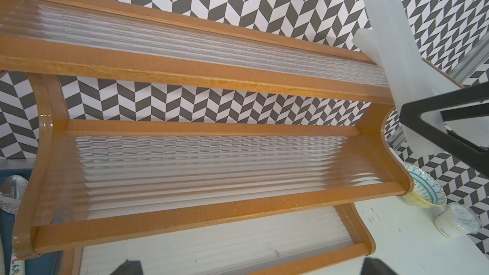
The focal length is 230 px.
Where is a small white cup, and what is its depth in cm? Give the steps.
Pixel: (457, 222)
Opposite edges: (445, 236), (471, 209)
Size in pixels = sqrt((471 - 445)**2 + (236 - 209)**2) = 37 px
Real size ~ 8.6 cm
Distance = focal length * real size / size in pixels = 230 * 8.6 / 37 = 53.5 cm
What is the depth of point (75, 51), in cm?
14.1
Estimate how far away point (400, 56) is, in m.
0.219
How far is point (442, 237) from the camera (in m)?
0.555
